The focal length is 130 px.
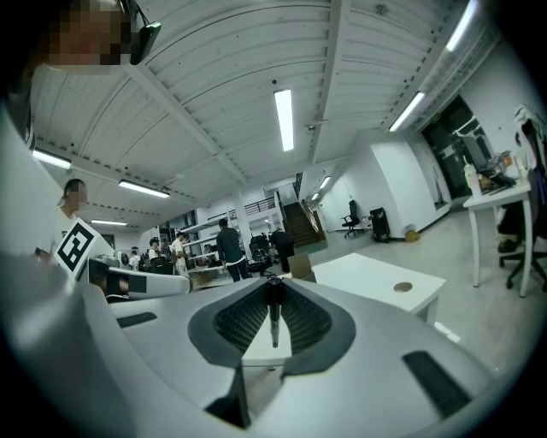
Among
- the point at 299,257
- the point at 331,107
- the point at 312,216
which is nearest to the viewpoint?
the point at 299,257

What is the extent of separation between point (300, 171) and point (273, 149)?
116.7 centimetres

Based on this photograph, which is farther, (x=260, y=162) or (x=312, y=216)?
(x=312, y=216)

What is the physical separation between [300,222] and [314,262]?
1.81 meters

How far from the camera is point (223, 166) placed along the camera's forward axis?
9.484 ft

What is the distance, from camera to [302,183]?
15.255 ft

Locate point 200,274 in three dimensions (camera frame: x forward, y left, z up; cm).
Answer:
(330.1, 217.8, -168.6)

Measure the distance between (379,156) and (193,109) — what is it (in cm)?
378.3

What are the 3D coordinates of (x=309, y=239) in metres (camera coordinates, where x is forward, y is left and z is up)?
(4.647, -1.300, -0.861)

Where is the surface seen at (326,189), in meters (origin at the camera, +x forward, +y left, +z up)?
(5.045, -2.149, 1.122)

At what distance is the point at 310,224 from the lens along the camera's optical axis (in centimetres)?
469.4

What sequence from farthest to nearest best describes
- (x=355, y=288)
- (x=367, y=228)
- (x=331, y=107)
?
(x=367, y=228) > (x=331, y=107) > (x=355, y=288)

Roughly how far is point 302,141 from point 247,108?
1581mm

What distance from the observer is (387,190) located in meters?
2.39

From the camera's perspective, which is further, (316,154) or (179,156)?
(316,154)

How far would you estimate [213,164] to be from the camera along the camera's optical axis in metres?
2.71

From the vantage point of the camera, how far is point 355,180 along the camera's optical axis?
140.27 inches

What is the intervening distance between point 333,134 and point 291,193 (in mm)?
2812

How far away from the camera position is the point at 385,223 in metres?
2.62

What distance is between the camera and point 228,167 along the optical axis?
8.886 feet

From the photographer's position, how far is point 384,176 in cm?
237.4

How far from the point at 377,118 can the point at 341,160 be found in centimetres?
183.8

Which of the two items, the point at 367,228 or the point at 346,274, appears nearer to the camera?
the point at 346,274
